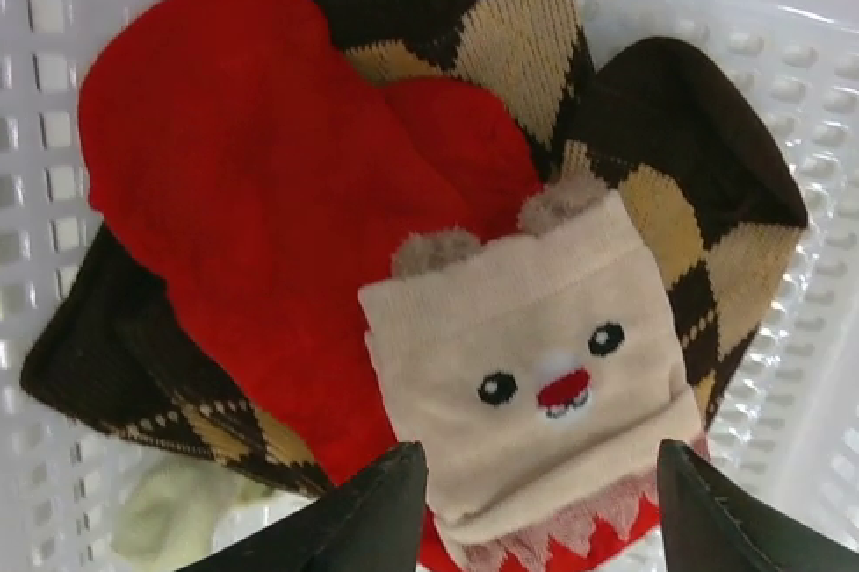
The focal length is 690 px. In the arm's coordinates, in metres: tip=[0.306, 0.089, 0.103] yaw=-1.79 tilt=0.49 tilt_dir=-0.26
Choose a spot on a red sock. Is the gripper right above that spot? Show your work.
Red sock: pixel (227, 178)
Where the gripper would land: (537, 411)
Gap right in the image ≈ -0.067 m
Gap up in the image ≈ 0.058 m
Image right, in the arm's axes = (cos(yaw), sin(yaw)) = (cos(-1.79), sin(-1.79)) = (-0.217, -0.976)
Image up, in the arm's axes = (-sin(yaw), cos(yaw)) = (0.976, -0.217)
Move = gap right * image right + gap up * image up = -0.067 * (-0.217, -0.976) + 0.058 * (0.976, -0.217) = (0.071, 0.053) m
New position = tip + move = (0.306, 0.089) + (0.071, 0.053) = (0.377, 0.142) m
Distance to move = sqrt(0.071^2 + 0.053^2) = 0.089 m
Lined up (within 0.02 m)? 0.089 >= 0.02, so no
